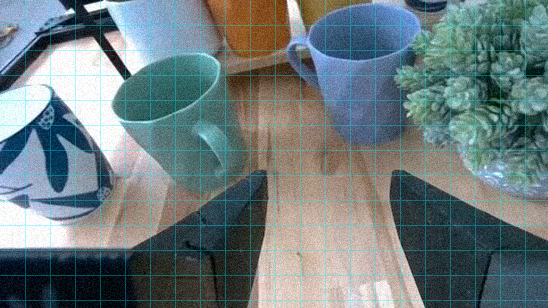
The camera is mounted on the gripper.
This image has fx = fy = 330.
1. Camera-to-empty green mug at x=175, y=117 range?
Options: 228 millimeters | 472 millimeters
228 millimeters
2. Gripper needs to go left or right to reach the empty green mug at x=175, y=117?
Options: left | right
left
